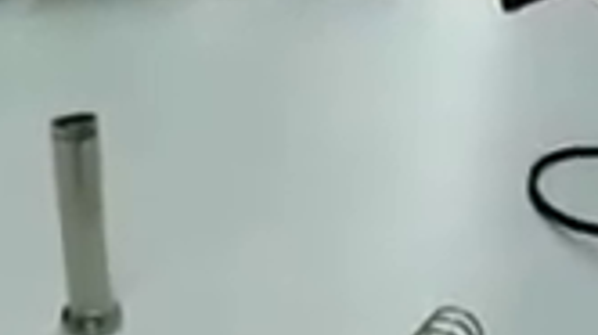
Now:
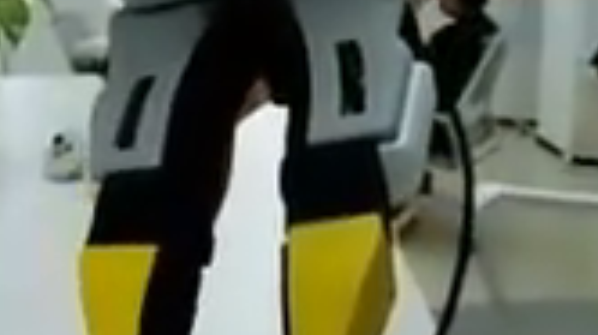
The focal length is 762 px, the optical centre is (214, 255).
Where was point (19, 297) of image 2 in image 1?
[294, 61]
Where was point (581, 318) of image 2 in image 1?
out of view
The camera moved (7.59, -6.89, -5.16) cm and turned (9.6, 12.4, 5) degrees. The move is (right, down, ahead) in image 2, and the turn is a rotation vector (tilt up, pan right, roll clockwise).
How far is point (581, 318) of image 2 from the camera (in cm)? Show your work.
Same point in image 1: out of view, so can't triangulate
Depth by eye ≈ 112.9 cm
